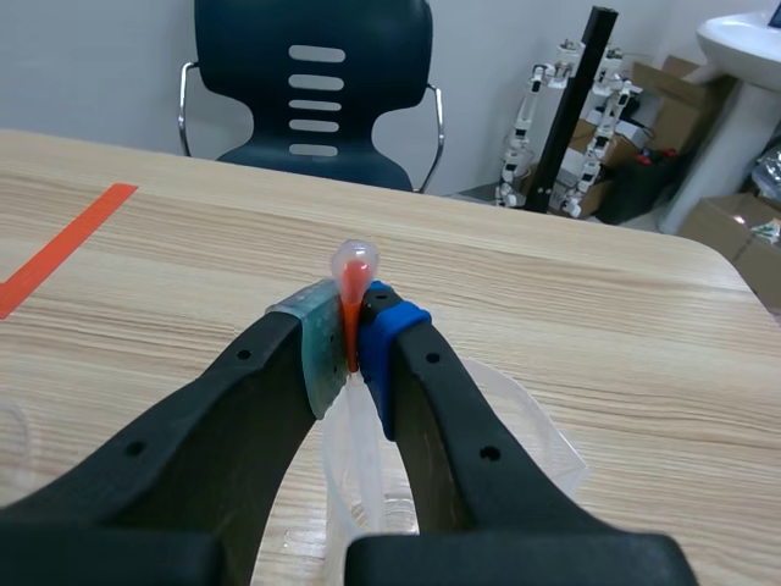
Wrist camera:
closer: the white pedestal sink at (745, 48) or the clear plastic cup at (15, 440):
The clear plastic cup
